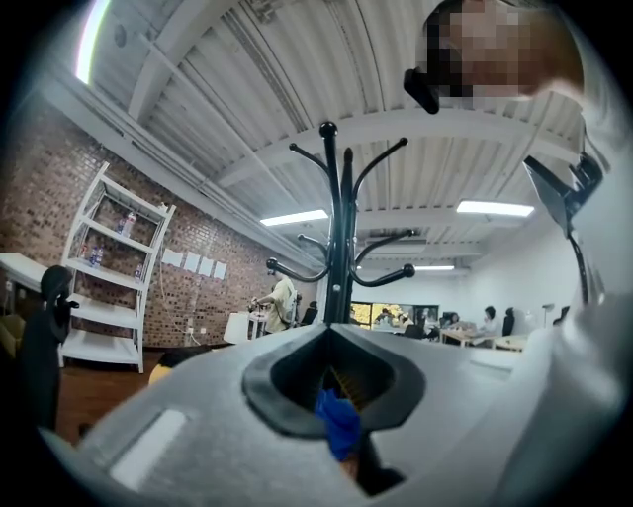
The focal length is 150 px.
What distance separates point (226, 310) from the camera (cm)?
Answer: approx. 237 centimeters
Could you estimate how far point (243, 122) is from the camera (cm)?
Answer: approx. 121 centimeters
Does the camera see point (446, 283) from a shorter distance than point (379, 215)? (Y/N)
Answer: N
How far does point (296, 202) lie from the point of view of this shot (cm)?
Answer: approx. 213 centimeters
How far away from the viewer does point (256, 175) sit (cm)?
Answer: approx. 199 centimeters
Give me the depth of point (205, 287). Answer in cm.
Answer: approx. 204 centimeters
